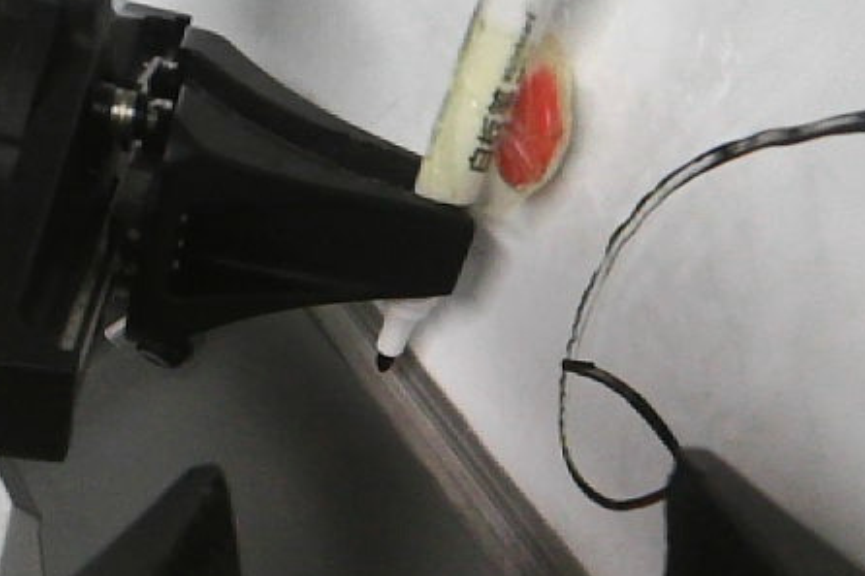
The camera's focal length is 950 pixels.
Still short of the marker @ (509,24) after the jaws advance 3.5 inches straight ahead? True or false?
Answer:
True
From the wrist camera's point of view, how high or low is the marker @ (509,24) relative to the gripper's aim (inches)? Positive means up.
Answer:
1.9
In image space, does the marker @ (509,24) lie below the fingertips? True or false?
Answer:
False
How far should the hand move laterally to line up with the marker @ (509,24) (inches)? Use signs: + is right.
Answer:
0.5
